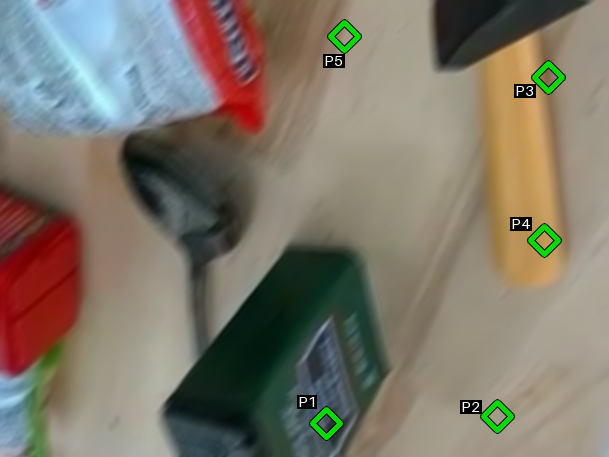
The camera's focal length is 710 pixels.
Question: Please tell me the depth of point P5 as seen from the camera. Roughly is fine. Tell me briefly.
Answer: Roughly 8 inches.

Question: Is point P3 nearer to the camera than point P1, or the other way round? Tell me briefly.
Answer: Point P3 is closer to the camera.

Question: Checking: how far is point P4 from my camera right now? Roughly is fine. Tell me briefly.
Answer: It's roughly 8 inches from the lens.

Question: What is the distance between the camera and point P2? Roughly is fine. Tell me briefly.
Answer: 10 inches, roughly.

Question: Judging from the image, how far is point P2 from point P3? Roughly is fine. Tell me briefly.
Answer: Around 5 inches, point to point.

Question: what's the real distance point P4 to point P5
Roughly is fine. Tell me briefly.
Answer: About 3 inches.

